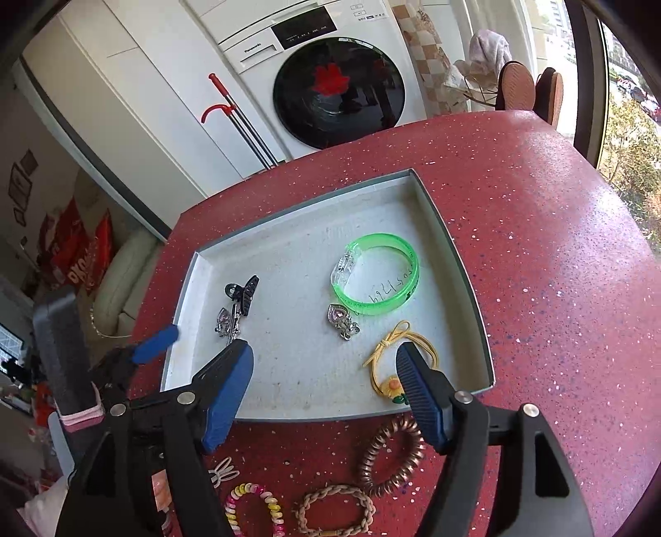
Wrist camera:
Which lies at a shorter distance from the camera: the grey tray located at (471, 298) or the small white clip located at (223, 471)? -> The nearer one is the grey tray.
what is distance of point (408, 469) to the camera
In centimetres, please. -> Roughly 11.9 centimetres from the viewpoint.
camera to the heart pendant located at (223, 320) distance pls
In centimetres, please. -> About 25.8 centimetres.
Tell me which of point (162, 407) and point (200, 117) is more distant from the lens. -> Point (200, 117), it's more distant.
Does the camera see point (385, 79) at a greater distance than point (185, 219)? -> Yes
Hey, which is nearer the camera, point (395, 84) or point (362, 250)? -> It looks like point (362, 250) is nearer.
